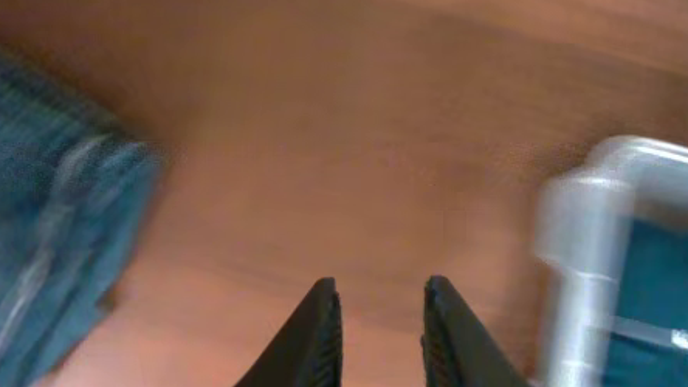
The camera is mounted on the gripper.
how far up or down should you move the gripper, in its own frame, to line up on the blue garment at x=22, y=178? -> down: 120 millimetres
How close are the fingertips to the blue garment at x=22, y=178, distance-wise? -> 371 millimetres
